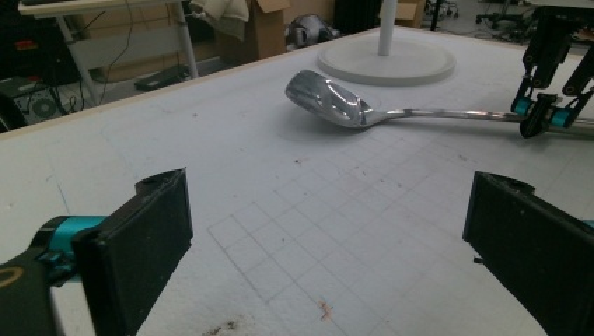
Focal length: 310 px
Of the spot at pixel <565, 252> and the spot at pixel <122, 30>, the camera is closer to the spot at pixel <565, 252>.
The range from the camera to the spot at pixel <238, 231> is 0.209 m.
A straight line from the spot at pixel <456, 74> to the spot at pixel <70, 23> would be 1.827 m long.
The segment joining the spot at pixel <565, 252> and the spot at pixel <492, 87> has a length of 0.404 m.
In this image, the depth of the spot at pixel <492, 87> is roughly 0.390 m.
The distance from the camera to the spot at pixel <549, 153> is 0.271 m.
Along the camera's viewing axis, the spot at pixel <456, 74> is 0.429 m out.
